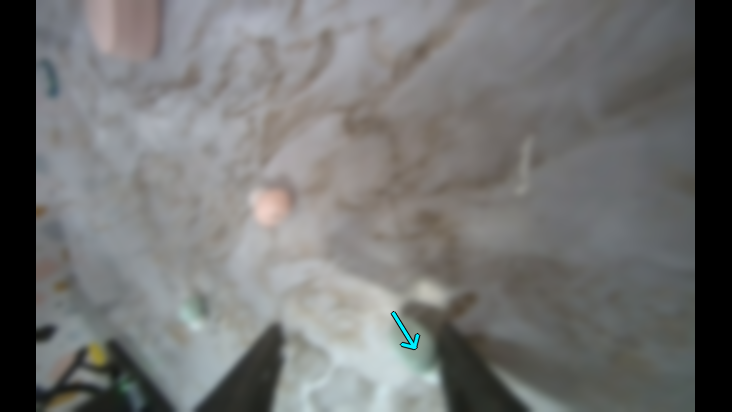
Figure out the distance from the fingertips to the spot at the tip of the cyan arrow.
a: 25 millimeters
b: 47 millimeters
a
